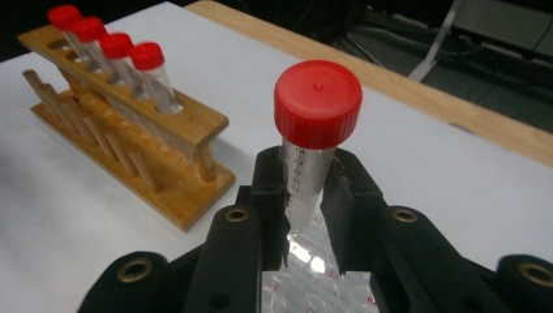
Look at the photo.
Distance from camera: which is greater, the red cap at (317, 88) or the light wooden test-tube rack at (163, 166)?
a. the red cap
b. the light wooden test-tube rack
b.
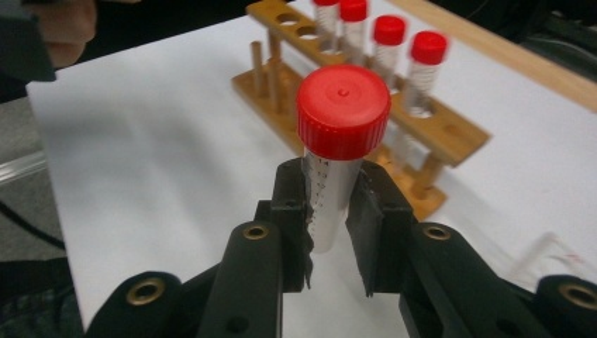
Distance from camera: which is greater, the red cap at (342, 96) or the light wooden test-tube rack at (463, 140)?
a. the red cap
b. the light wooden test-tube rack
b.
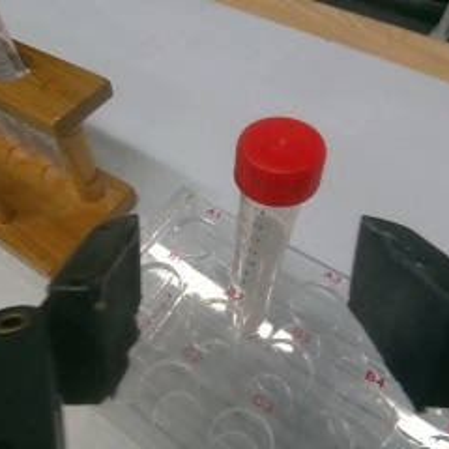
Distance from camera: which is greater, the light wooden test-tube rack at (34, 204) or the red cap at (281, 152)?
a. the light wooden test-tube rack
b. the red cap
a.
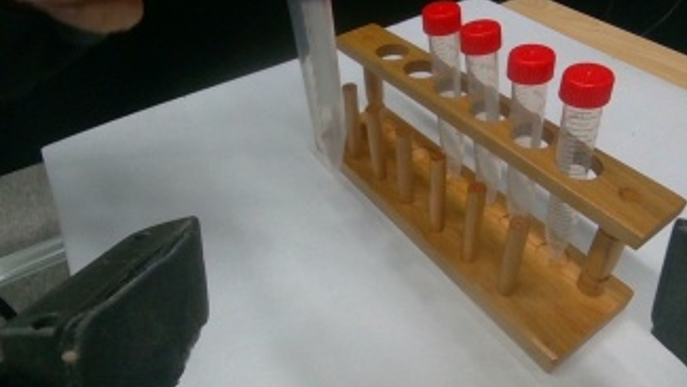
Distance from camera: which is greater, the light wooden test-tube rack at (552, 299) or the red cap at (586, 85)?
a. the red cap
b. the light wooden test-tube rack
b.
